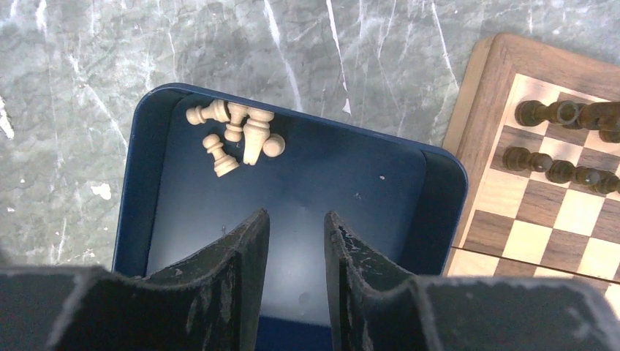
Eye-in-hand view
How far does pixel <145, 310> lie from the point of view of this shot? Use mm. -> 44
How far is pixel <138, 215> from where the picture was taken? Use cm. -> 18.8
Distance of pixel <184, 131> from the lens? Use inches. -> 8.4
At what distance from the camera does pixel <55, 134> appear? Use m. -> 0.210
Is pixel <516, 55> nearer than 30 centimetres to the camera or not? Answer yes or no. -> yes
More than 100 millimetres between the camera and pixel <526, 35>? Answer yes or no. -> yes
